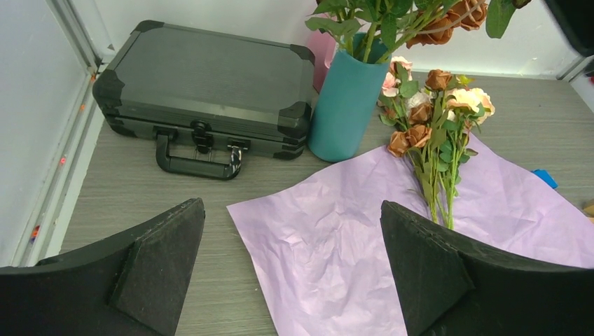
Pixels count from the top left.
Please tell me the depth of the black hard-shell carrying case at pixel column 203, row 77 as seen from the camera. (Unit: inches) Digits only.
19.1
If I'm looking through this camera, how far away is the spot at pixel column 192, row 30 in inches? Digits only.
21.8
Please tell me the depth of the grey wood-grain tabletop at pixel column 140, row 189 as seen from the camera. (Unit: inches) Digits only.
18.8
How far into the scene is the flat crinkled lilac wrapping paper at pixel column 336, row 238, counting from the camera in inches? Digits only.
18.4
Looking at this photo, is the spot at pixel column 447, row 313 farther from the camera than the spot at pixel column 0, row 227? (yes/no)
no
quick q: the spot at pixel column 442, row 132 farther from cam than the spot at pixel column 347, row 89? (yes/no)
yes
